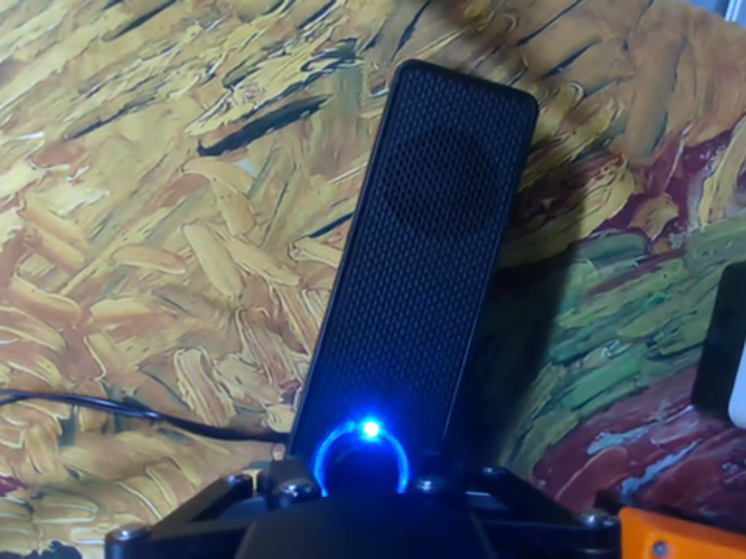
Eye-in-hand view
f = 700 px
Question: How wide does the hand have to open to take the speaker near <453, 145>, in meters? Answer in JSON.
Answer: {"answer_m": 0.056}

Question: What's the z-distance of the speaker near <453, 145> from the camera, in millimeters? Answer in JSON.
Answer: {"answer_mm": 269}

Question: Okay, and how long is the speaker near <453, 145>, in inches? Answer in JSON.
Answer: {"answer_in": 5.6}

